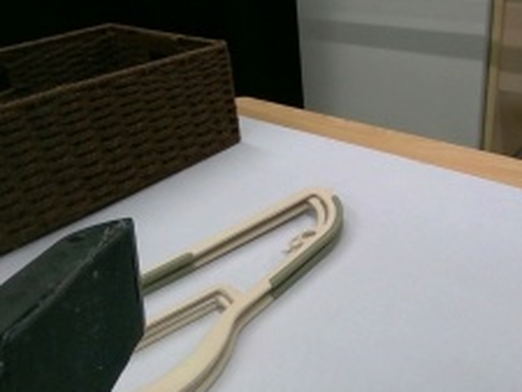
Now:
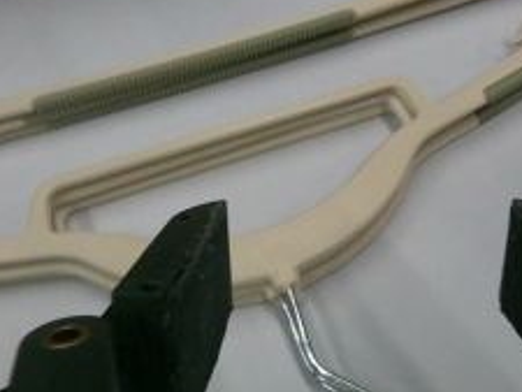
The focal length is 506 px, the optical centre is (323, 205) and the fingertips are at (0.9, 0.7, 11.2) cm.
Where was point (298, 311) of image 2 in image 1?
out of view
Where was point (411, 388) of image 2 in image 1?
out of view
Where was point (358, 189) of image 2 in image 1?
[204, 349]
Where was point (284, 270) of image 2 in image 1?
out of view
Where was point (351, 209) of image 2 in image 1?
[201, 359]
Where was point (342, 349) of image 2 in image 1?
out of view
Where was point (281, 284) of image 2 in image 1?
out of view
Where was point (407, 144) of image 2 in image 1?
[229, 318]
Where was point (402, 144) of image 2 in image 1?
[226, 319]
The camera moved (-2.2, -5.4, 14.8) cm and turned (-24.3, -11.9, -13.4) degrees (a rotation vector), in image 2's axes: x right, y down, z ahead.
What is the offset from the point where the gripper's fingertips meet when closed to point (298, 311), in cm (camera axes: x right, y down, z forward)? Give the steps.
In image 1: out of view, so can't triangulate
Estimated depth ≈ 16.6 cm
Right of the camera = (x - centre x) · depth / focal length = (298 - 323) · 16.6 / 506 = -0.8 cm
Down from the camera = (y - centre y) · depth / focal length = (311 - 205) · 16.6 / 506 = 3.5 cm
From the fingertips = (right, down, depth) - fingertips = (-0.8, 3.5, 16.6) - (0.9, 0.7, 11.2) = (-1.7, 2.8, 5.4) cm
If I closed now, would that point be between the fingertips? no
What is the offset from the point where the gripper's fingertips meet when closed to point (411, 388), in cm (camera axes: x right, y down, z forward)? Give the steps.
In image 1: out of view, so can't triangulate
Estimated depth ≈ 15.2 cm
Right of the camera = (x - centre x) · depth / focal length = (411 - 323) · 15.2 / 506 = 2.6 cm
Down from the camera = (y - centre y) · depth / focal length = (388 - 205) · 15.2 / 506 = 5.5 cm
From the fingertips = (right, down, depth) - fingertips = (2.6, 5.5, 15.2) - (0.9, 0.7, 11.2) = (1.7, 4.8, 4.0) cm
If I closed now, would that point be between the fingertips? no
